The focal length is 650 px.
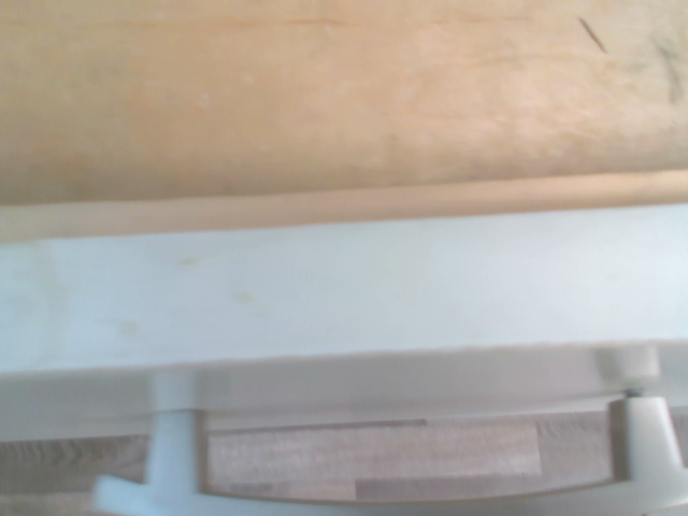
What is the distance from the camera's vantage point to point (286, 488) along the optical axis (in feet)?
2.758

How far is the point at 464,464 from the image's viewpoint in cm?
84.1

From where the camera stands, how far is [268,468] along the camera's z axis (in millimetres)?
845

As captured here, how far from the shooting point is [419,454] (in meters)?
0.846

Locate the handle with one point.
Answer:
(409, 510)

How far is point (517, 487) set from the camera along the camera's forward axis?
83.4cm

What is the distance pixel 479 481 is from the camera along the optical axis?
0.837 metres
